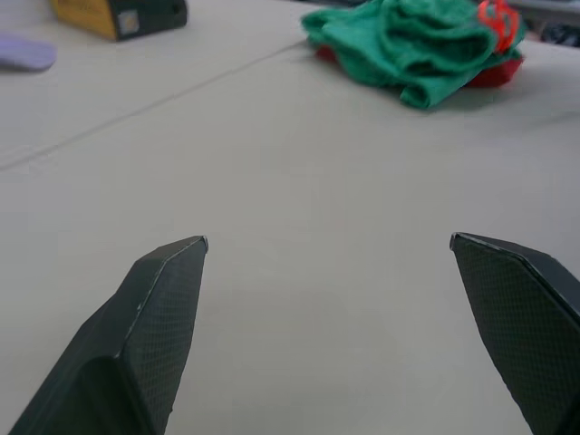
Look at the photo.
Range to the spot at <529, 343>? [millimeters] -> 68 mm
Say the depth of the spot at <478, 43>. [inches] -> 14.4 in
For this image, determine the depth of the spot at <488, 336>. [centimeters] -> 8.2 cm
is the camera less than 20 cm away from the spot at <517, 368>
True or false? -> True
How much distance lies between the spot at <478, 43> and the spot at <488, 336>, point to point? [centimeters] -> 38.4 cm
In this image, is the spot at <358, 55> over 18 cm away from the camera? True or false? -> True
